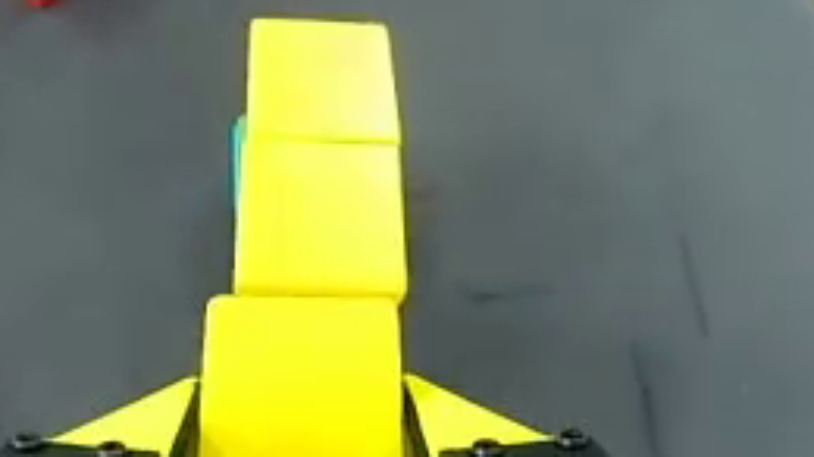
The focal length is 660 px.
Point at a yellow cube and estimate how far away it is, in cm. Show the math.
Position in the image: (298, 374)
Opposite edges: (201, 395), (402, 395)
Apparent size = 402 - 201 = 201 px
Actual size: about 3.1 cm
Depth = focal length * actual size / apparent size = 660 * 3.1 / 201 = 10.2 cm
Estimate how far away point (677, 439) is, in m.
0.18
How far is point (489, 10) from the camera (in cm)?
27.0
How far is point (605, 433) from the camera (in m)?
0.18
